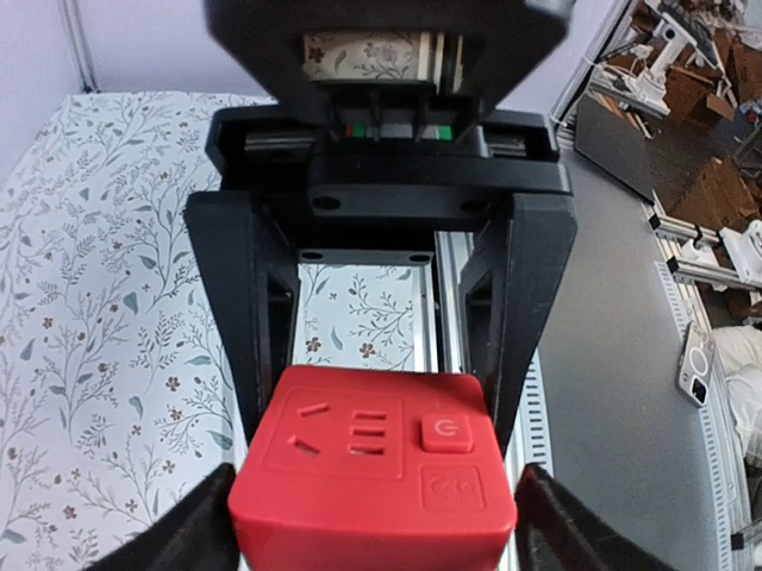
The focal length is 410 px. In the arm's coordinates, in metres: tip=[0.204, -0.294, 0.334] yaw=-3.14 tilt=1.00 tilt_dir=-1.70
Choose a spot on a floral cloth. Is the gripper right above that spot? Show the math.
Floral cloth: at (120, 411)
Spot straight below the gripper: (378, 489)
Offset right in the image ≈ -0.222 m
Offset up in the image ≈ 0.068 m
Image right, in the arm's axes = (cos(yaw), sin(yaw)) = (cos(-3.14), sin(-3.14)) = (-1.000, -0.002)
Image up, in the arm's axes = (-sin(yaw), cos(yaw)) = (0.002, -1.000)
Move = offset right · image right + offset up · image up = -0.222 · (-1.000, -0.002) + 0.068 · (0.002, -1.000) = (0.222, -0.068) m
Goal = tip + move = (0.204, -0.294) + (0.222, -0.068) = (0.426, -0.362) m
Length of the move = √(0.222² + (-0.068)²) = 0.232 m
Lined up (within 0.02 m)? 0.232 ≥ 0.02, so no
